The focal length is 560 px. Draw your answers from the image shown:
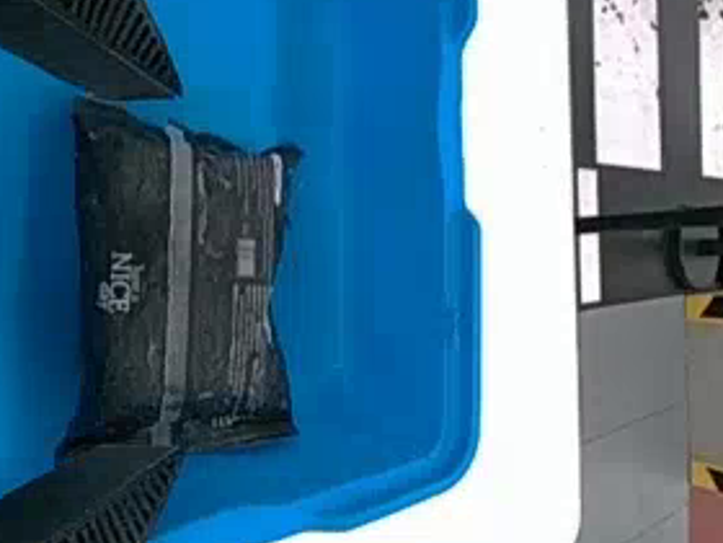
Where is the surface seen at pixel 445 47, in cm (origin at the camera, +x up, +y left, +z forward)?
(9.9, -3.8, 24.7)

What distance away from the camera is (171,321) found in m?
0.209

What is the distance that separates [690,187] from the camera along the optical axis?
6.774 feet

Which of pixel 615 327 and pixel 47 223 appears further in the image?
pixel 615 327

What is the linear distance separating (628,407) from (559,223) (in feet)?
5.459

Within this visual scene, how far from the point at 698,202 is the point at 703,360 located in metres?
0.610

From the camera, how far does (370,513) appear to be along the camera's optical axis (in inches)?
8.53

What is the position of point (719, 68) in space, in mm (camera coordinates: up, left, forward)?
(831, -1465, 2194)

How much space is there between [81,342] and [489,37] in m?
0.294

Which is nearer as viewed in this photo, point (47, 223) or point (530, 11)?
point (47, 223)

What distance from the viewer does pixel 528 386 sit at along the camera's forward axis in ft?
1.261

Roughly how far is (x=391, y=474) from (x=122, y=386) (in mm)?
110

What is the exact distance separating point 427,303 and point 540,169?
0.606 feet

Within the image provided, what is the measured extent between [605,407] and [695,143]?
1.122 metres

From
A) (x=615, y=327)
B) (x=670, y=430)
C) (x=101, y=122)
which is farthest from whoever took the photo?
(x=670, y=430)

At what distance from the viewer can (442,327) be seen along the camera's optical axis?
0.250 metres

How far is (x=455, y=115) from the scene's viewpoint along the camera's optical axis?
0.251 m

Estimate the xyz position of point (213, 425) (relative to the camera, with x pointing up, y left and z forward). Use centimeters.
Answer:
(-6.0, 5.8, 22.3)

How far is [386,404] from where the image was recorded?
0.272 metres

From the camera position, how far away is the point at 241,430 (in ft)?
0.755

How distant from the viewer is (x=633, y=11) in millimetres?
1829

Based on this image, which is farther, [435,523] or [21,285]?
[435,523]

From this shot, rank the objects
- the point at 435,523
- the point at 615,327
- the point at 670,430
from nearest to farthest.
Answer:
the point at 435,523
the point at 615,327
the point at 670,430
